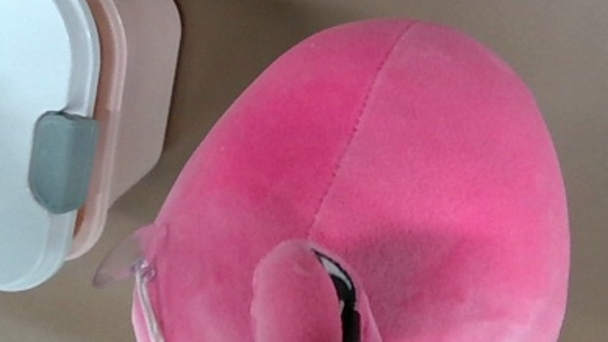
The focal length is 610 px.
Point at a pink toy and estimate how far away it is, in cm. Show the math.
Position in the image: (389, 150)
Edge pixels: (138, 339), (555, 160)
Apparent size = sqrt((555 - 138)^2 + (339 - 160)^2) = 454 px
True size: about 14.5 cm
Distance = focal length * true size / apparent size = 610 * 14.5 / 454 = 19.5 cm
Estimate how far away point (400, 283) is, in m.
0.176
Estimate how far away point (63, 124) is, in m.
0.401
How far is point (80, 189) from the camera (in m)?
0.416
